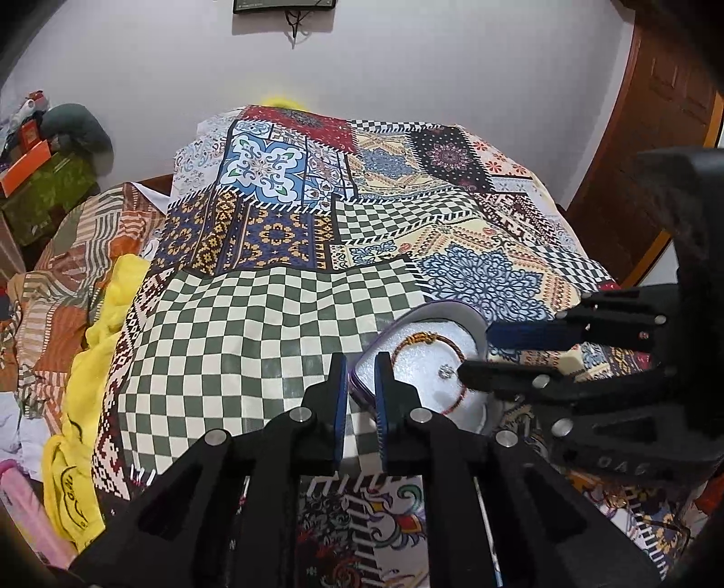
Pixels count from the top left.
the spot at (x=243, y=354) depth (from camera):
18.0 cm
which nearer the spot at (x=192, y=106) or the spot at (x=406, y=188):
the spot at (x=406, y=188)
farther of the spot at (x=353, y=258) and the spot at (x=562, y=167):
the spot at (x=562, y=167)
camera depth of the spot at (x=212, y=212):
28.1 cm
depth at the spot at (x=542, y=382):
9.5 cm
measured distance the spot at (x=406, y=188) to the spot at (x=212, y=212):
30.8 cm
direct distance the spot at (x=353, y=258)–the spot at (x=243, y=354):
16.0 cm
